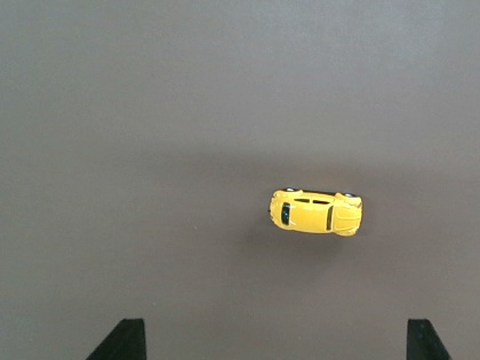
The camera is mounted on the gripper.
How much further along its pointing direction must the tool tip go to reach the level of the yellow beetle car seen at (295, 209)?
Close to 32.9 cm.

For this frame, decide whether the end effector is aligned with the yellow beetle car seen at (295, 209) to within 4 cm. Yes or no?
yes

